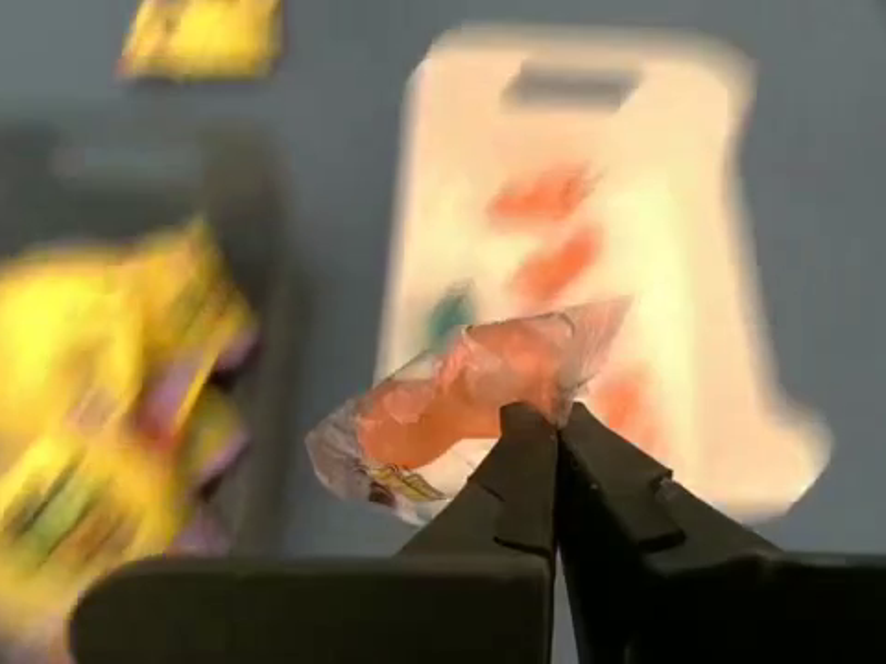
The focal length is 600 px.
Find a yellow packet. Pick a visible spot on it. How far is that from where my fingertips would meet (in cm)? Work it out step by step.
Where the fingertips would meet: at (551, 443), depth ≈ 11.0 cm
Yellow packet: at (198, 37), depth ≈ 32.7 cm
Forward = object depth - fingertip depth = 32.7 - 11.0 = 21.7 cm
Right of the fingertips ≈ -17.5 cm
Down from the fingertips ≈ -18.6 cm
Distance = √(forward² + right² + down²) = √(21.7² + (-17.5)² + (-18.6)²) = 33.5 cm
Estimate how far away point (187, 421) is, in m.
0.228
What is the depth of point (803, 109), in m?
0.345
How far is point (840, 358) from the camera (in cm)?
28.0
